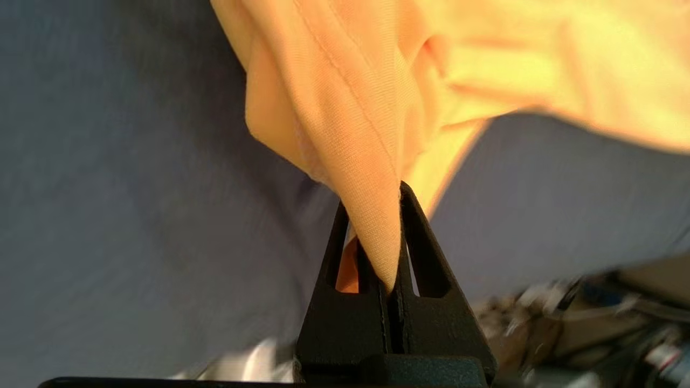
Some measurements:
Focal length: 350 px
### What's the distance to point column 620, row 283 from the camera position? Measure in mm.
Looks like 1229 mm.

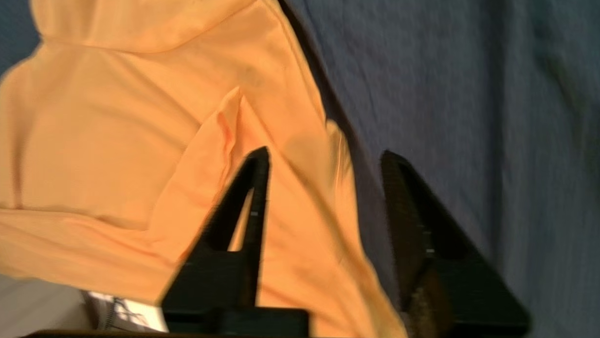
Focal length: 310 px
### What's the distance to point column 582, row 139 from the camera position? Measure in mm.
Looks like 154 mm.

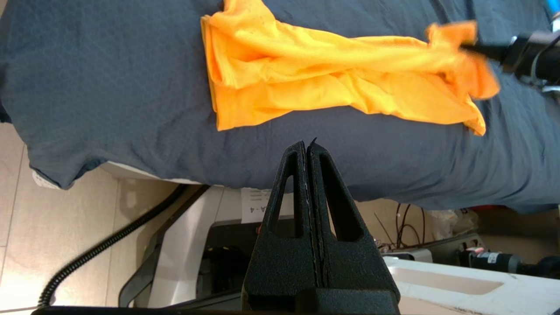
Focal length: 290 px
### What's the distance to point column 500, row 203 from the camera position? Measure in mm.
Looks like 832 mm.

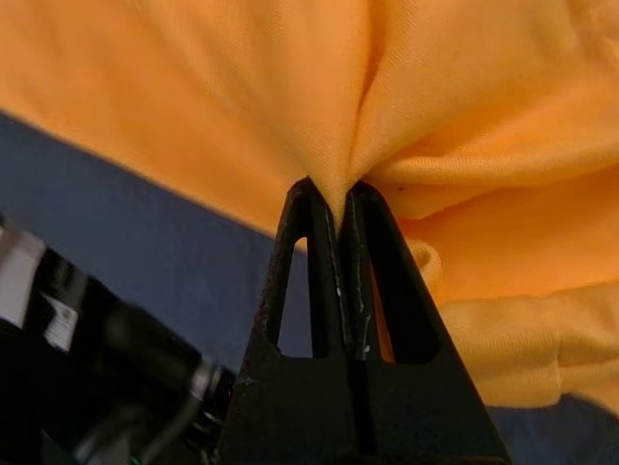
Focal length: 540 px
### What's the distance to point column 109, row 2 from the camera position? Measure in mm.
Looks like 180 mm.

